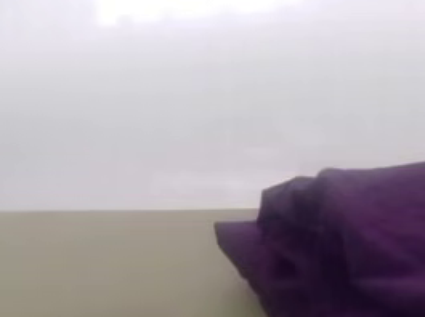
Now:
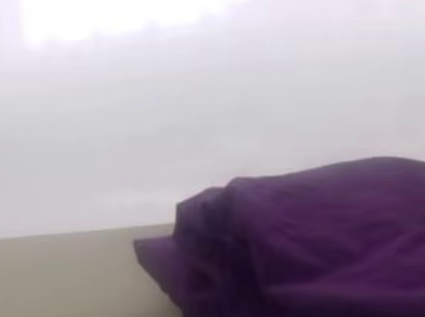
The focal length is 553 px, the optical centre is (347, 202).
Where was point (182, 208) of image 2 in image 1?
[268, 195]
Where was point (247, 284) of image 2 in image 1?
[334, 275]
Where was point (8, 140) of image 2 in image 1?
[84, 115]
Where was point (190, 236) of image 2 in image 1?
[275, 223]
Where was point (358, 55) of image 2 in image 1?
out of view
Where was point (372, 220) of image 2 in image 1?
out of view
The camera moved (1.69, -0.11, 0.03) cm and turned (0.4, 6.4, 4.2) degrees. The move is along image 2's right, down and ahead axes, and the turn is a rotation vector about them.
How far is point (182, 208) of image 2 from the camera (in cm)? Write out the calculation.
Match in image 1: (268, 195)
Lens distortion: too large to triangulate
Estimated depth ≈ 37.4 cm
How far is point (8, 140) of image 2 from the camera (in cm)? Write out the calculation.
Match in image 1: (84, 115)
Lens distortion: too large to triangulate
Estimated depth ≈ 61.1 cm
